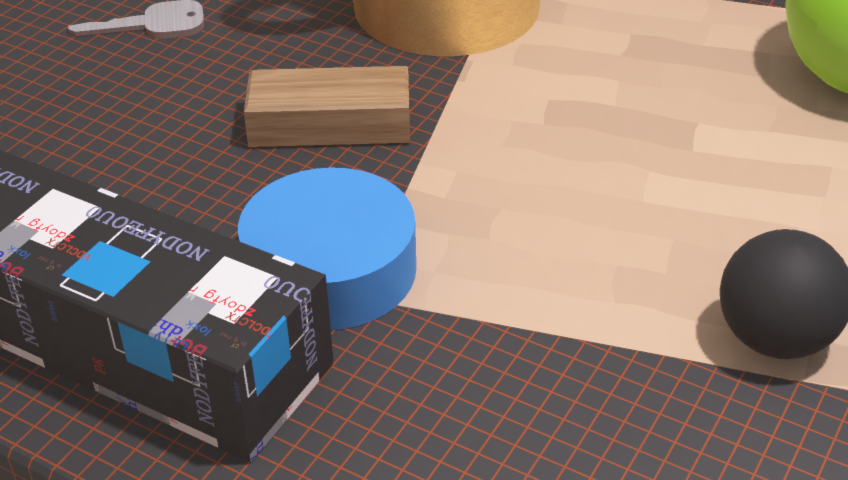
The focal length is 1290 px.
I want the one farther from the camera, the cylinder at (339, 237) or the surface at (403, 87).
The surface at (403, 87) is more distant.
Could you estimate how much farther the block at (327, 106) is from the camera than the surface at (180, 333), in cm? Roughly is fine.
Close to 12 cm.
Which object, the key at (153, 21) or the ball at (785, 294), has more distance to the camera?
My answer is the key.
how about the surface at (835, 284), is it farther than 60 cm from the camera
No.
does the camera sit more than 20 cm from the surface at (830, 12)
Yes.
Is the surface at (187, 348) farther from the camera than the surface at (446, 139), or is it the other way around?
My answer is the surface at (446, 139).
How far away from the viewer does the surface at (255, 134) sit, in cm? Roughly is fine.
I'd estimate 48 cm.
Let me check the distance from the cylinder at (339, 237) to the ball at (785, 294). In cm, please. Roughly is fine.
roughly 14 cm
